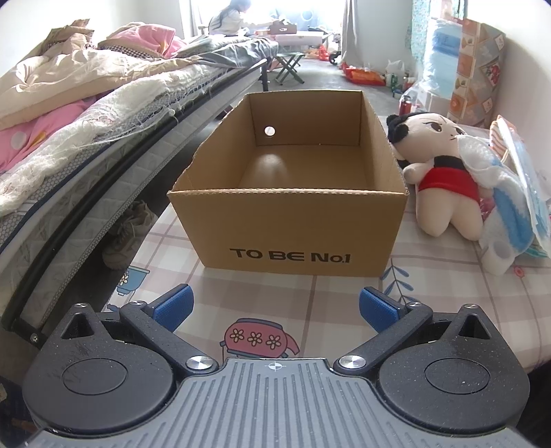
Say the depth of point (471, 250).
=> 26.9cm.
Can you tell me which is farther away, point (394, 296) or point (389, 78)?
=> Point (389, 78).
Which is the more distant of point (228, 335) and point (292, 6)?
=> Point (292, 6).
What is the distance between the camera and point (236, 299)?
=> 26.5cm.
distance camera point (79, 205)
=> 46.0cm.
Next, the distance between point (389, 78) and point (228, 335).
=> 264.7cm.
